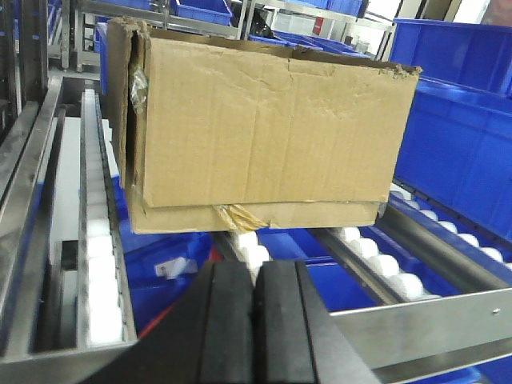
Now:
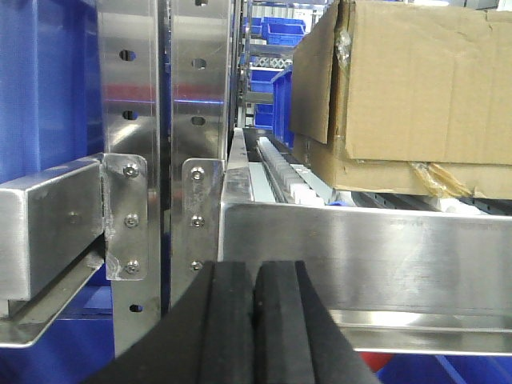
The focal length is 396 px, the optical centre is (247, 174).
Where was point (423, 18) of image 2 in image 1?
[225, 68]
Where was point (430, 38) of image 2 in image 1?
[232, 88]
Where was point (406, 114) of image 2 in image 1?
[208, 162]
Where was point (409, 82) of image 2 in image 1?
[210, 130]
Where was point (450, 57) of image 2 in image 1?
[251, 106]
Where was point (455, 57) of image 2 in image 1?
[256, 106]
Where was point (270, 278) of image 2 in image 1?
on the gripper
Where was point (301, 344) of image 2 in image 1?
on the gripper
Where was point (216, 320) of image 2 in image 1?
on the gripper
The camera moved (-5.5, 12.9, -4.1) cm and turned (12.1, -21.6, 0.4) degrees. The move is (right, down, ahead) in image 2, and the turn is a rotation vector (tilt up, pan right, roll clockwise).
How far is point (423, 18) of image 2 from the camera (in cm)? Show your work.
In image 1: (225, 68)
Lens distortion: small
With the camera's turn undone = (225, 68) rotated by (-12.1, 21.6, -0.4) degrees = (377, 152)
Disparity in y = 152 - 18 = 134 px
Pixels from centre = 152 - 174 = -22 px
Depth = (focal length * move down - pixels from centre * move ahead) / disparity = (396 * 12.9 - (-22) * (-4.1)) / 134 = (5108.4 - 90.2) / 134 = 5018.2 / 134 = 37.4 cm
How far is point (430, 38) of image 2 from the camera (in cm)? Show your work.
In image 1: (232, 88)
Lens distortion: small
With the camera's turn undone = (232, 88) rotated by (-12.1, 21.6, -0.4) degrees = (385, 171)
Disparity in y = 171 - 38 = 133 px
Pixels from centre = 171 - 174 = -3 px
Depth = (focal length * move down - pixels from centre * move ahead) / disparity = (396 * 12.9 - (-3) * (-4.1)) / 133 = (5108.4 - 12.3) / 133 = 5096.1 / 133 = 38.3 cm
